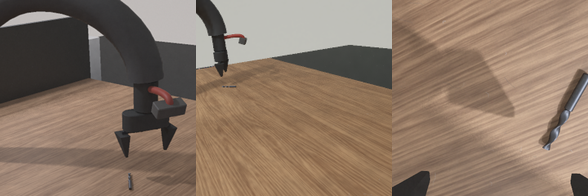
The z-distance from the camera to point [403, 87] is 17.4 centimeters.
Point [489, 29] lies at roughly 15.7 centimeters from the camera.
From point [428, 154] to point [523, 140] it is 7.8 centimeters.
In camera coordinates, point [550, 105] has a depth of 17.4 centimeters.
